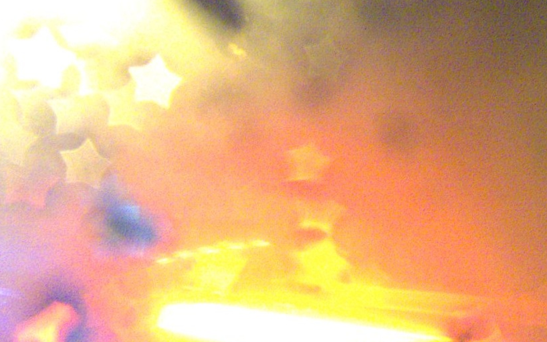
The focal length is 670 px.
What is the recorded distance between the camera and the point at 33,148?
50.8 ft

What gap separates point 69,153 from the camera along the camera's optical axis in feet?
47.1

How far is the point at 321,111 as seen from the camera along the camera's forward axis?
348 inches

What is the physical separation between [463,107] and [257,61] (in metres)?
3.46

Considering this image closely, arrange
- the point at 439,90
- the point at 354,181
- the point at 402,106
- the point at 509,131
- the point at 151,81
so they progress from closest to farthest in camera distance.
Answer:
1. the point at 509,131
2. the point at 439,90
3. the point at 402,106
4. the point at 354,181
5. the point at 151,81

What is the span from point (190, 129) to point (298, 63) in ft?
8.64

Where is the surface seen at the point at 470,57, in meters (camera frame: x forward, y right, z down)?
(7.12, 2.15, -1.20)

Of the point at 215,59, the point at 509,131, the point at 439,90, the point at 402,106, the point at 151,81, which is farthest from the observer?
the point at 151,81

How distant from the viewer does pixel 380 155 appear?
26.5 feet

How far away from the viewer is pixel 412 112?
7.72m

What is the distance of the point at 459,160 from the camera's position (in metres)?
7.27

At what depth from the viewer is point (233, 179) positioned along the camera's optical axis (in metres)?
10.3

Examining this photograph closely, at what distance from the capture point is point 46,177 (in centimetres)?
1507

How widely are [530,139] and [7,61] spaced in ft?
38.7

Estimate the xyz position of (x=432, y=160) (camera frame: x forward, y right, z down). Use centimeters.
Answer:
(753, 184, -12)

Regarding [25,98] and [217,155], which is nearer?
[217,155]

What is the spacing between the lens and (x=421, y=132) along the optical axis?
7.68 meters

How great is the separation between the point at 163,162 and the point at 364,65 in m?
4.70

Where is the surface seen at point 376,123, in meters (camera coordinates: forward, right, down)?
(8.15, 1.28, -0.57)

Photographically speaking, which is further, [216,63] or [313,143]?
[216,63]

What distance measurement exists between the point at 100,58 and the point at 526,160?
832 centimetres

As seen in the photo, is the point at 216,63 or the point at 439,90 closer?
the point at 439,90

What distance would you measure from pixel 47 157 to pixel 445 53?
33.9 feet
